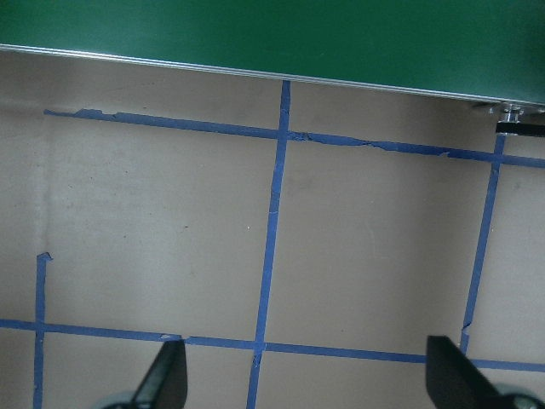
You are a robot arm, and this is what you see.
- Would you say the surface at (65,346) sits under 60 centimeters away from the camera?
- yes
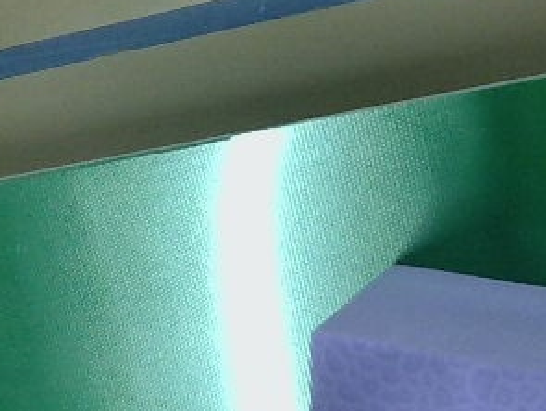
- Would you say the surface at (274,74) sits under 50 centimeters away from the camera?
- yes
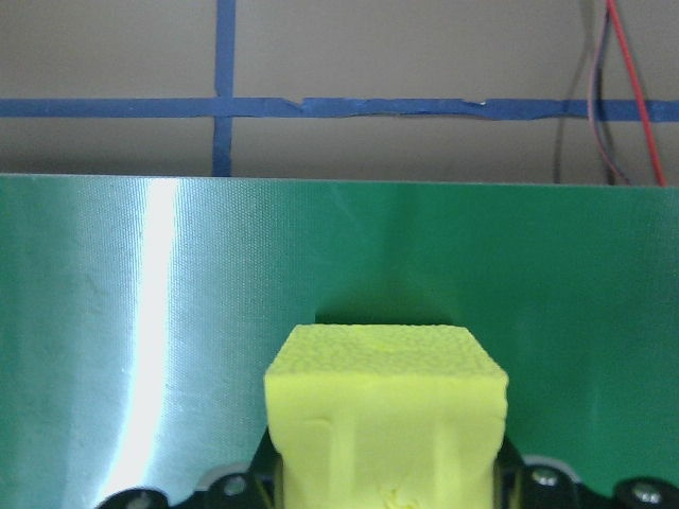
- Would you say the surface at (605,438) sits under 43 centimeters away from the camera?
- yes
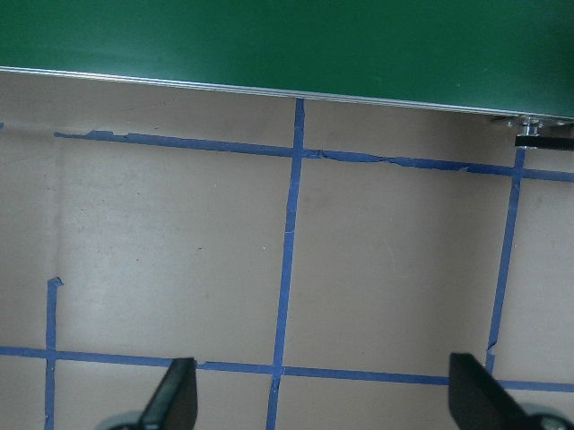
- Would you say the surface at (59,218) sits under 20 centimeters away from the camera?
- no
